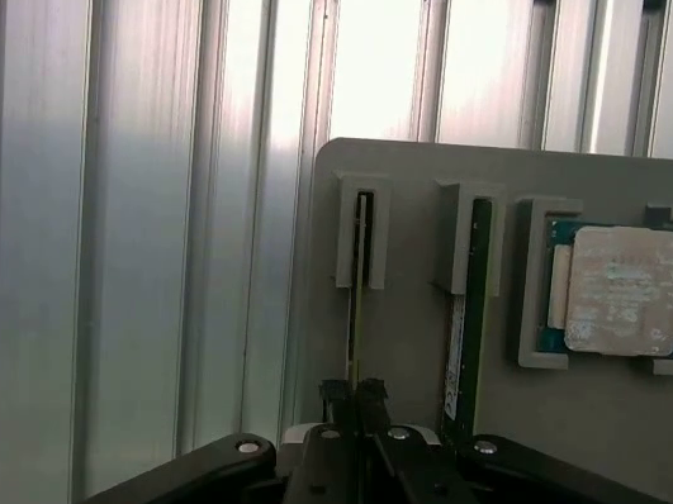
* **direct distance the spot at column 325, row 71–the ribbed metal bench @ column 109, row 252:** 104 mm
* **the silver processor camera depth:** 170 mm
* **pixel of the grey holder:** column 412, row 353
